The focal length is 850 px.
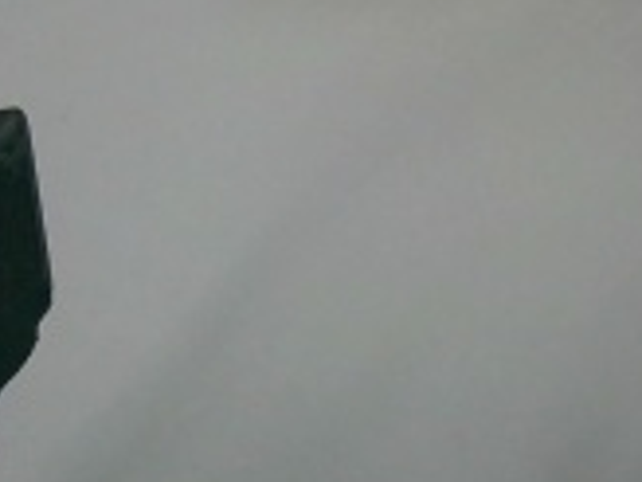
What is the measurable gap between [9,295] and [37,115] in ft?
0.600

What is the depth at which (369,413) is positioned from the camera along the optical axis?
178 mm

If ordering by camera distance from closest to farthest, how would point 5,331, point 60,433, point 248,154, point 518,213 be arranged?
point 5,331, point 60,433, point 518,213, point 248,154

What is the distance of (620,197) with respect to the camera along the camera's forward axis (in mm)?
206

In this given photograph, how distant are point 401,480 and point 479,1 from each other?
0.534 ft

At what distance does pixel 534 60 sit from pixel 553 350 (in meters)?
0.100

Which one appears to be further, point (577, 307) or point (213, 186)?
point (213, 186)

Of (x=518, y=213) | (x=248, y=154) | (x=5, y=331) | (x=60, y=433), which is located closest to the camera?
(x=5, y=331)

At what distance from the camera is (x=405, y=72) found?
0.815 feet

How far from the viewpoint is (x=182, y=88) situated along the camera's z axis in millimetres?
257

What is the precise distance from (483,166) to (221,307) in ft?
0.251

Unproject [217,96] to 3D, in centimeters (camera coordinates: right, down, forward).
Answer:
(-3.1, -4.3, 25.3)

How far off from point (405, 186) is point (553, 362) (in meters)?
0.062

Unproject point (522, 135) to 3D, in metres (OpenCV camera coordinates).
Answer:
(0.054, -0.029, 0.225)

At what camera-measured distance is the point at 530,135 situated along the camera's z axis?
225 mm

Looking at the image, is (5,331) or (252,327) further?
(252,327)

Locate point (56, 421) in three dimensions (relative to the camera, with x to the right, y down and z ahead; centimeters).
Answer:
(-5.6, 3.8, 18.7)

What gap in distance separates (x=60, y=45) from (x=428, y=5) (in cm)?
12.1

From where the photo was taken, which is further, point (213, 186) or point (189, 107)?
point (189, 107)

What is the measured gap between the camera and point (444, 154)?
22.4 cm

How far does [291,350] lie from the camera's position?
7.49 inches

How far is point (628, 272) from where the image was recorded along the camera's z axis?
0.192 m

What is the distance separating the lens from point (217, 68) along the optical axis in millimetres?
261
